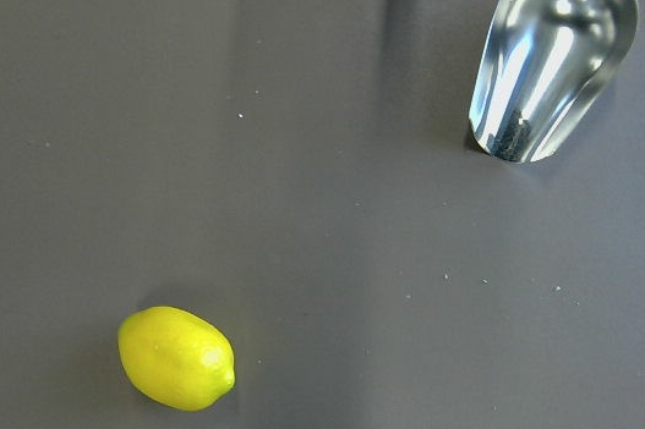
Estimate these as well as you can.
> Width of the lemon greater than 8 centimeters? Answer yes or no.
No
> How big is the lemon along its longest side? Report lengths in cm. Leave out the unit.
8.8
